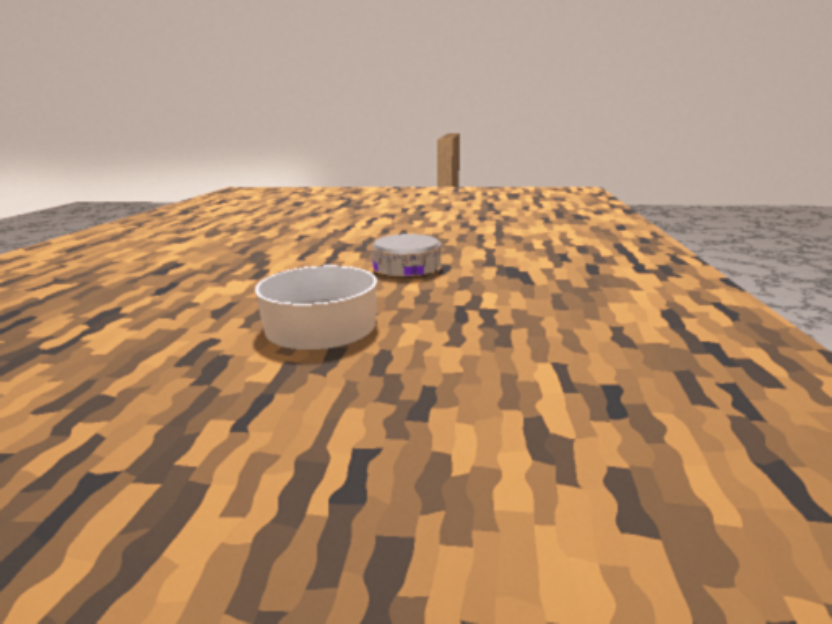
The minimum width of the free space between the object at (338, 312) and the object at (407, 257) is 93 mm.
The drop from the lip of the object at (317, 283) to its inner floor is 35 mm.
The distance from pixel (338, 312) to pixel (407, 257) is 184 mm.
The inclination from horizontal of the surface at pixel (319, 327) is 86°.
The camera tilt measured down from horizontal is 22°.
